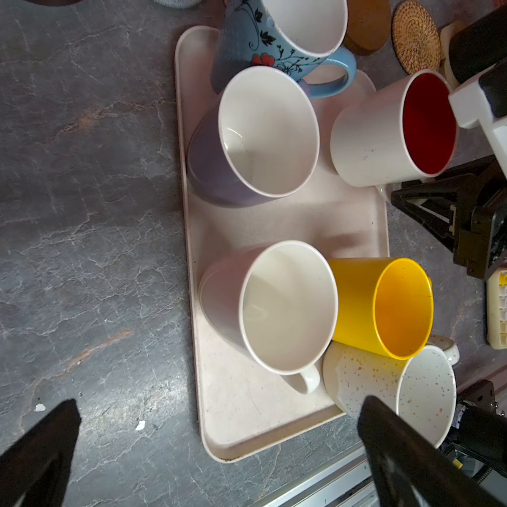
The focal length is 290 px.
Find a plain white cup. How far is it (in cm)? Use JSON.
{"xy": [285, 275], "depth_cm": 23.6}
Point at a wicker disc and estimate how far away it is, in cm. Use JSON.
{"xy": [415, 36], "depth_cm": 41.7}
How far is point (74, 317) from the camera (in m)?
0.227
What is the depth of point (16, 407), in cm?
20.9
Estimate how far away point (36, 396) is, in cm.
21.4
